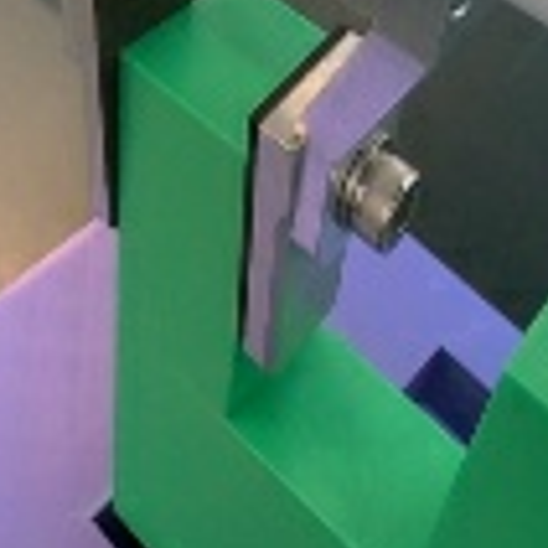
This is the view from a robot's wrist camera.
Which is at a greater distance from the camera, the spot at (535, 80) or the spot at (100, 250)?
The spot at (535, 80).
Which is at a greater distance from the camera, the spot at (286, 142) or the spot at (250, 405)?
The spot at (250, 405).
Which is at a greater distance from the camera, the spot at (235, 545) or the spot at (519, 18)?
The spot at (519, 18).
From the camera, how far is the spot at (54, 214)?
33.0 cm.
